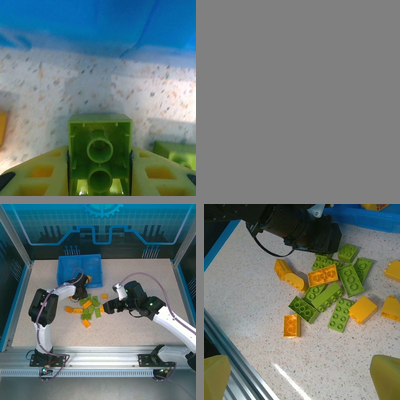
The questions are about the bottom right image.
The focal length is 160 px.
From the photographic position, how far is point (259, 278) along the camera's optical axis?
1.486ft

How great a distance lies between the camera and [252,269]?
478mm

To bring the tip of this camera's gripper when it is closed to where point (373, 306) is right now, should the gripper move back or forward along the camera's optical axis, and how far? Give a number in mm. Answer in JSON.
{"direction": "forward", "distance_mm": 185}

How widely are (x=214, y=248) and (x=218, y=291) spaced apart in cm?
22.3

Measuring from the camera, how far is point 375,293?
0.313 m

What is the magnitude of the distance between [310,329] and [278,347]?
0.085 m

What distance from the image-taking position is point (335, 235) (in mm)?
308

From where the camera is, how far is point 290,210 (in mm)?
224

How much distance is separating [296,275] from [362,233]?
0.582 feet

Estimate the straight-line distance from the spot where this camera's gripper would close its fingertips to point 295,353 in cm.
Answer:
25.7

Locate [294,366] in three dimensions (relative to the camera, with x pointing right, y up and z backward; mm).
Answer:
(-15, -134, -331)

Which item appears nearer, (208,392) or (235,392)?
(208,392)

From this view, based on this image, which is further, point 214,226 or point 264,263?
point 214,226

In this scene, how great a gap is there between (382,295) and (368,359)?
0.123 meters

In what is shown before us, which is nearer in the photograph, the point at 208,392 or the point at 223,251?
the point at 208,392

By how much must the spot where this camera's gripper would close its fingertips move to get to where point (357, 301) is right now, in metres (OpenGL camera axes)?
(0.101, 0.036, -0.198)

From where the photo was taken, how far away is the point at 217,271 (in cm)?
54.8

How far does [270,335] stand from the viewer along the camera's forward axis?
0.378 m

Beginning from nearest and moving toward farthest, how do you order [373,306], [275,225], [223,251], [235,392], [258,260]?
[275,225]
[373,306]
[235,392]
[258,260]
[223,251]

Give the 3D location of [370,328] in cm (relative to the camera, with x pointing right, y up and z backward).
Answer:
(12.6, -4.9, -29.7)

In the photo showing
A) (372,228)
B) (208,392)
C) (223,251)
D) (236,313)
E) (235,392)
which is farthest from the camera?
(223,251)

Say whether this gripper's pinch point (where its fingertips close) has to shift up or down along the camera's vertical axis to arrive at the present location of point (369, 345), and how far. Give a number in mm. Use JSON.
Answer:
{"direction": "down", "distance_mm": 43}

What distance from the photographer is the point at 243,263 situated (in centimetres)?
50.3

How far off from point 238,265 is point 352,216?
36.2cm

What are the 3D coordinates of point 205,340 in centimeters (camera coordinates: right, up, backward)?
(-27.8, -11.1, -44.7)

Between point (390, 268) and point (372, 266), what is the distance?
0.126 feet

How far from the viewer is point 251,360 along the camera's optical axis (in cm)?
37.6
